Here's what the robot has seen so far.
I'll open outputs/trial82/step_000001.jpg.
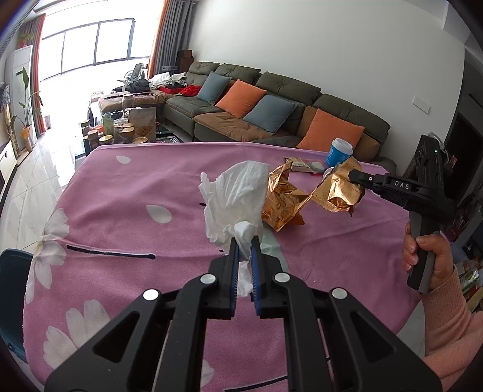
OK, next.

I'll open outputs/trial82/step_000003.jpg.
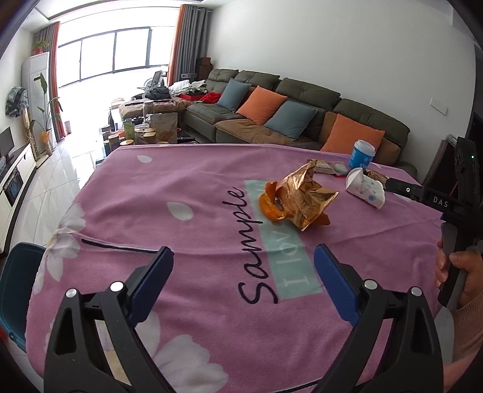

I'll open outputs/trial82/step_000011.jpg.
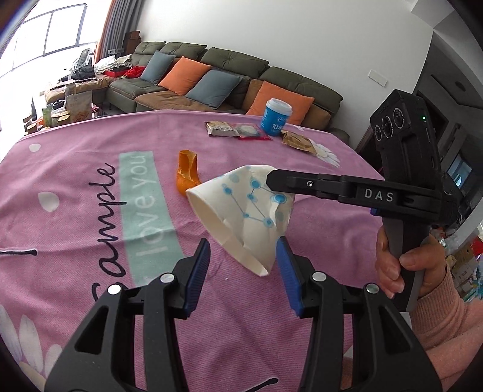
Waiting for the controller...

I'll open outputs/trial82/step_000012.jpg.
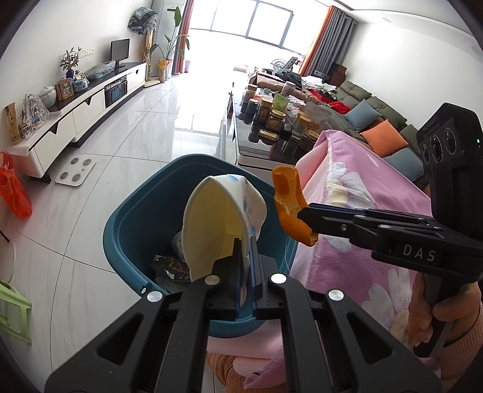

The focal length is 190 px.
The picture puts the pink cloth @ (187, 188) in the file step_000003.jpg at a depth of 26 cm.
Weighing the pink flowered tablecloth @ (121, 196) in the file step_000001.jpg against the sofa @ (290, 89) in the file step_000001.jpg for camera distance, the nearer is the pink flowered tablecloth.
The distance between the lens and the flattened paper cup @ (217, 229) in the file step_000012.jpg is 12 cm.
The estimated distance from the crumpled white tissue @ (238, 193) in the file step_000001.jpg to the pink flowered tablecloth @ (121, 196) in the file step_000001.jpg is 19 cm.
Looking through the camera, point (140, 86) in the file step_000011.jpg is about 139 cm away.
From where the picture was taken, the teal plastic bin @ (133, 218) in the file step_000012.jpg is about 19 cm away.
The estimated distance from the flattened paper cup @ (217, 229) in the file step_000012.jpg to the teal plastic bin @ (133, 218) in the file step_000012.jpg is 13 cm.
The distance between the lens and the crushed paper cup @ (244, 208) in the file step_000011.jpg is 14 cm.
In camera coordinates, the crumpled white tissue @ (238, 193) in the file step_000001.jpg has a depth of 12 cm.
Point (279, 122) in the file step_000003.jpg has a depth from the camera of 156 cm.
